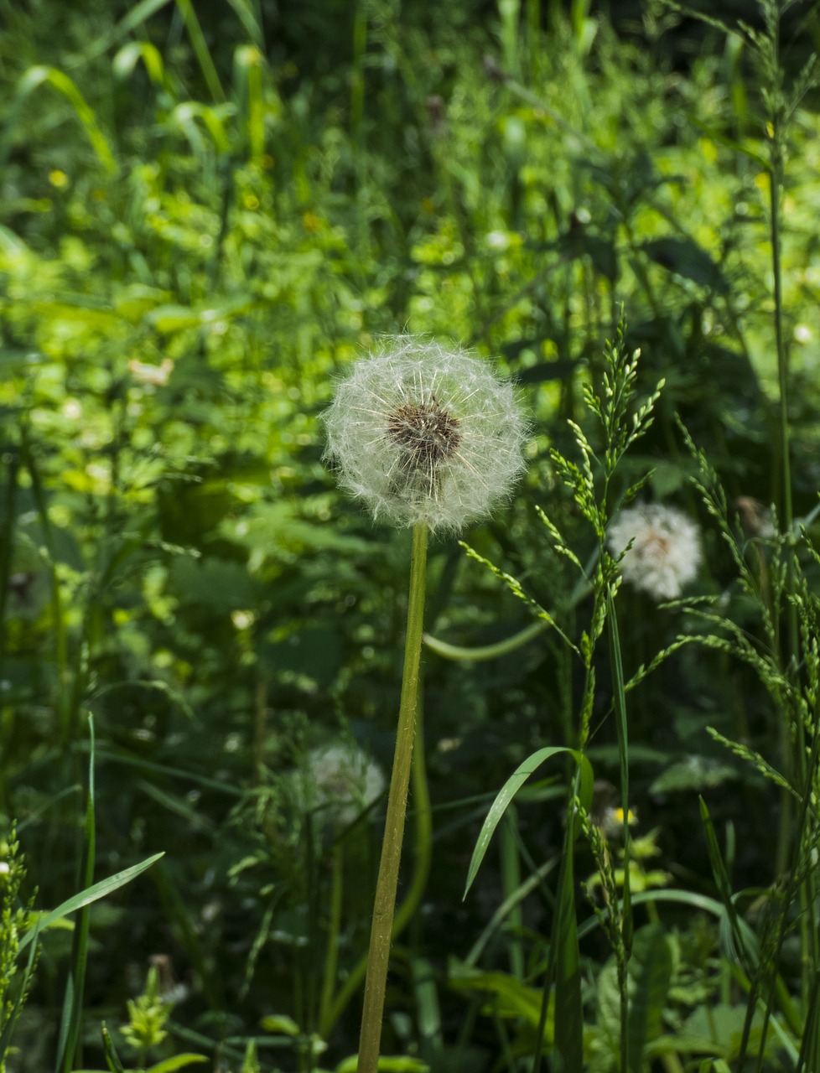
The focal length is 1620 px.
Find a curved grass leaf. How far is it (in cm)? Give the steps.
Location: (88, 897)
Edges: (20, 939), (163, 852)
Size in pixels = √((163 − 20)² + (939 − 852)²) = 167 px
Physical size ≈ 4.5 cm
Depth = focal length × physical size ÷ size in pixels = 1620 × 4.5 ÷ 167 = 43.7 cm
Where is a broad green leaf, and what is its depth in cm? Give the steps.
Location: (501, 993)
Edges: (452, 970), (550, 1018)
Size in pixels = √((550 − 452)² + (1018 − 970)²) = 109 px
Physical size ≈ 3.7 cm
Depth = focal length × physical size ÷ size in pixels = 1620 × 3.7 ÷ 109 = 55.0 cm
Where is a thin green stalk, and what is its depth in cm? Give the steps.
Location: (417, 877)
Edges: (326, 1038), (420, 700)
Size in pixels = √((420 − 326)² + (1038 − 700)²) = 351 px
Physical size ≈ 12.5 cm
Depth = focal length × physical size ÷ size in pixels = 1620 × 12.5 ÷ 351 = 57.7 cm
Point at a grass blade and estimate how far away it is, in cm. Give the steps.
Location: (513, 791)
Edges: (464, 888), (577, 750)
Size in pixels = √((577 − 464)² + (888 − 750)²) = 178 px
Physical size ≈ 4.7 cm
Depth = focal length × physical size ÷ size in pixels = 1620 × 4.7 ÷ 178 = 42.8 cm
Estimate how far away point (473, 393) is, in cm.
45.8
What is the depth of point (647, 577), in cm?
65.8
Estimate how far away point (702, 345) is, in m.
0.71
